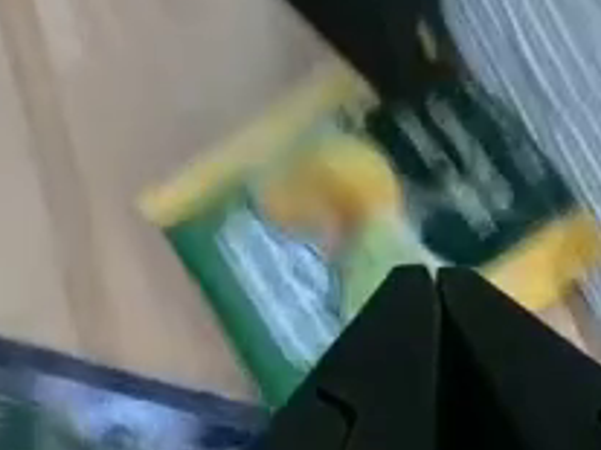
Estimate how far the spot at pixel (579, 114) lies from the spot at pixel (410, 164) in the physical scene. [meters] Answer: 0.038 meters
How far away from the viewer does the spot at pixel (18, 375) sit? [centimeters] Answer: 20.7 centimeters
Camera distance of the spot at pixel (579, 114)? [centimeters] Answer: 19.6 centimeters
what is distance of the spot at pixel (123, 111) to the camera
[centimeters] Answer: 22.4 centimeters
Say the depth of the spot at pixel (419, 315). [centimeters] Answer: 8.9 centimeters
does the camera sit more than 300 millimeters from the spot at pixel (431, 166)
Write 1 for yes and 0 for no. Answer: 0
